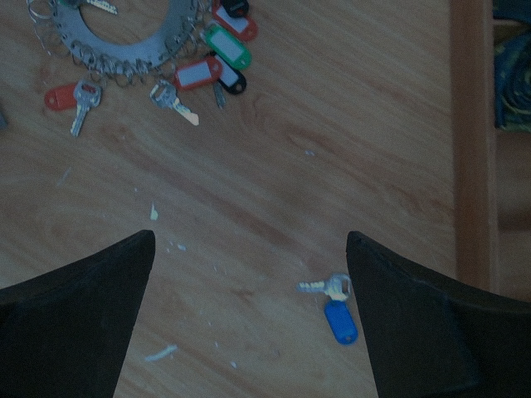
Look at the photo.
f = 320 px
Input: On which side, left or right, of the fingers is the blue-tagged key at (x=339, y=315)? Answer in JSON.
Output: {"value": "right"}
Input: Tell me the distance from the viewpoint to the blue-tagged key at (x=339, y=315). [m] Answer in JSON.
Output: {"value_m": 0.306}
